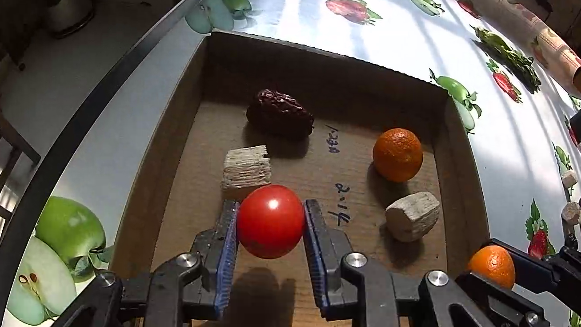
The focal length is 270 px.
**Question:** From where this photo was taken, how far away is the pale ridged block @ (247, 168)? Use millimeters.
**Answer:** around 138 millimeters

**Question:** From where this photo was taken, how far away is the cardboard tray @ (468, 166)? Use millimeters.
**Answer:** around 159 millimeters

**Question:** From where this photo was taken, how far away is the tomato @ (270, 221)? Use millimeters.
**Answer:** around 93 millimeters

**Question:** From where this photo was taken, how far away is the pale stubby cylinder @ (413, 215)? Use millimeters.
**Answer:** around 138 millimeters

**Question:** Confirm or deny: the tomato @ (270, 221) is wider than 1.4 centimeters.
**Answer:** yes

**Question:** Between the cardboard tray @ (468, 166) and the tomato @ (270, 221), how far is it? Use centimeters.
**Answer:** around 15.7 centimeters

